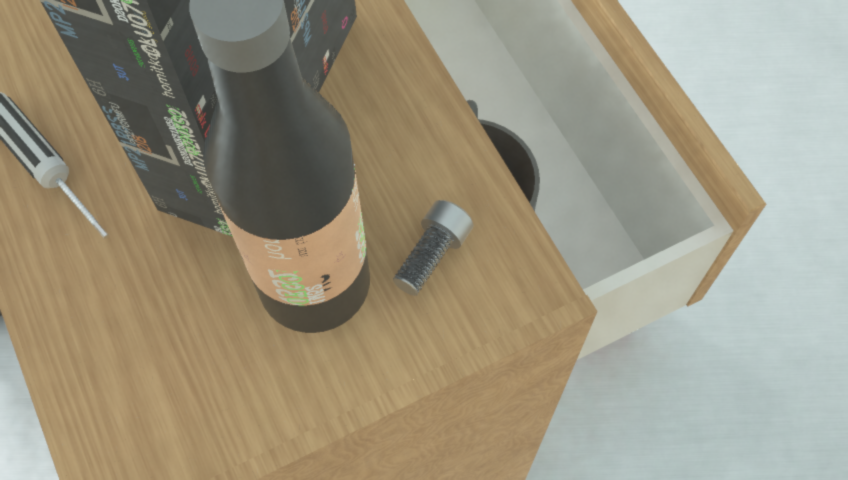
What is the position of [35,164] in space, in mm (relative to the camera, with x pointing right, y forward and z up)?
(-211, 537, 41)

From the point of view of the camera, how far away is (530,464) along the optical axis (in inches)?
33.55

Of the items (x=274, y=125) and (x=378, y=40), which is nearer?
(x=274, y=125)

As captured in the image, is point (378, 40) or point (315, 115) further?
point (378, 40)

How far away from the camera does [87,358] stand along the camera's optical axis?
509mm

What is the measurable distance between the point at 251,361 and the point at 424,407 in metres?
0.093

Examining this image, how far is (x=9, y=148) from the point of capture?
1.799 feet

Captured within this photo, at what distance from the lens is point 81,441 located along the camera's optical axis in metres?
0.491

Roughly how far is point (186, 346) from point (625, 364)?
0.617m

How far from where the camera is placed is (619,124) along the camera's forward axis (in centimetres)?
64.7

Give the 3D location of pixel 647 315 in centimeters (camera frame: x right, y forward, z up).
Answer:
(15.0, 66.4, -5.1)

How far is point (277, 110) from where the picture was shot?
35.1 cm

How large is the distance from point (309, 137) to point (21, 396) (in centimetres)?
77.0

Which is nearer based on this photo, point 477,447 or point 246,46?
point 246,46

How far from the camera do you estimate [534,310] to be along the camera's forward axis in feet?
1.701

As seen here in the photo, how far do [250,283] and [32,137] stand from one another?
14.8 centimetres

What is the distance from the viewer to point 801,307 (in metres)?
1.052
